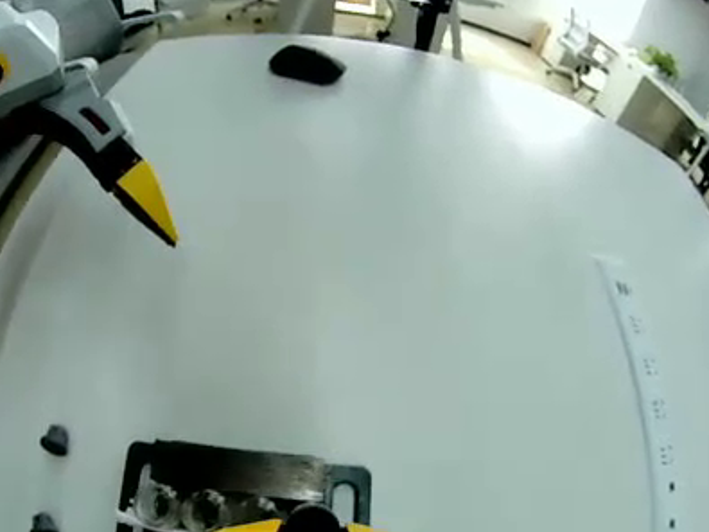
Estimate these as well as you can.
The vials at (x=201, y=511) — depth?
~11.7 cm
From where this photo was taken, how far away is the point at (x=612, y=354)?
~27.2 cm
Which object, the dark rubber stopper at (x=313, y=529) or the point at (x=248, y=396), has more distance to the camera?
the point at (x=248, y=396)
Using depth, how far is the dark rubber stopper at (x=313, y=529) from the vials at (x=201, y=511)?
~5.3 cm
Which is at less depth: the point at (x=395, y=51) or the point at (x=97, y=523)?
the point at (x=97, y=523)
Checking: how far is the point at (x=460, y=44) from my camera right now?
~170.0 cm
